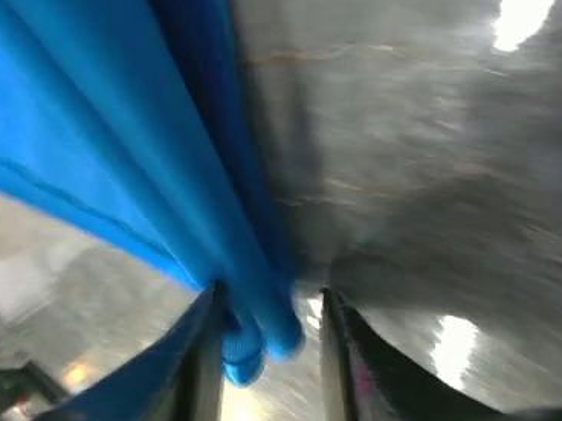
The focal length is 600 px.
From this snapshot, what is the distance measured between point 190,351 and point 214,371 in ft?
0.06

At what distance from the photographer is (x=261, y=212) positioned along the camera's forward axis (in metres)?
0.15

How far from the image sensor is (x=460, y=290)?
0.12 meters

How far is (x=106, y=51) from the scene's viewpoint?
116 mm

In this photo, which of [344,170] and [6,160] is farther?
[6,160]

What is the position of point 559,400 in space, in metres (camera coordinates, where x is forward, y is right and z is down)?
(0.120, 0.057, 0.039)

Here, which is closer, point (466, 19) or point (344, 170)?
point (466, 19)

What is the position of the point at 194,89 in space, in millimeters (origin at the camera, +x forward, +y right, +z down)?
(135, -19, -27)

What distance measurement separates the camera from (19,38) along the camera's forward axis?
0.396 feet

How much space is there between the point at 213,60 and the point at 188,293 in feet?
0.35

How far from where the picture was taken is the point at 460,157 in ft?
0.35

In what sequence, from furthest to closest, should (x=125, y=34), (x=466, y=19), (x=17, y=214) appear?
(x=17, y=214)
(x=125, y=34)
(x=466, y=19)

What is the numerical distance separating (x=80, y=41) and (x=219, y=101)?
3.2 cm

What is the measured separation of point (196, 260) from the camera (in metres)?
0.15

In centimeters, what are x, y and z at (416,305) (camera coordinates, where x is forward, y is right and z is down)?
(13.5, 3.0, 2.2)

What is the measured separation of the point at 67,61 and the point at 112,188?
0.09 metres

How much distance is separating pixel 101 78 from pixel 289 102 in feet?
0.13

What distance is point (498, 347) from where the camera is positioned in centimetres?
12.4

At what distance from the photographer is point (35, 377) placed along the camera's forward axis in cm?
50.5

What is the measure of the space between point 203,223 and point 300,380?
0.08m

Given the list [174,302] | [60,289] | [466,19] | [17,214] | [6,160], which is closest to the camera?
[466,19]

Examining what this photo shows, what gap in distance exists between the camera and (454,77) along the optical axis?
9.9cm

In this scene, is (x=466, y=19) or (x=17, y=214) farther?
(x=17, y=214)
